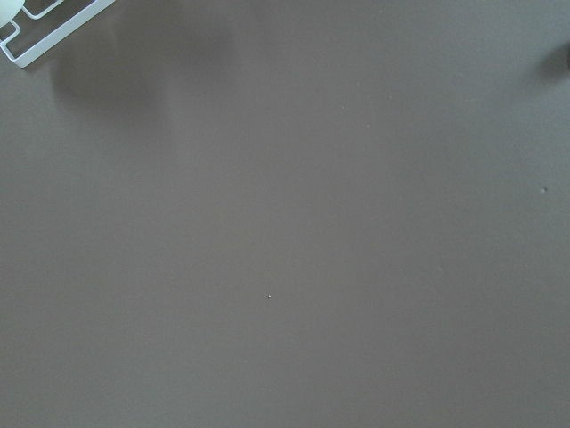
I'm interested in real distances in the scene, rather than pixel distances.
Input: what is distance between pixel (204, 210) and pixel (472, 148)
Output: about 267 mm
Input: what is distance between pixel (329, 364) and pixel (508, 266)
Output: about 190 mm
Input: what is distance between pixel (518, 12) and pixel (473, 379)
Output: about 364 mm
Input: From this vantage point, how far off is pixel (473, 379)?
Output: about 375 mm
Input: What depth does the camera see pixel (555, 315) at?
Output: about 380 mm
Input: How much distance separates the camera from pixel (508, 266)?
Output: about 387 mm
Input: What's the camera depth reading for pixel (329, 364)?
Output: about 379 mm
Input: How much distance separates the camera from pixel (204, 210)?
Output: about 400 mm
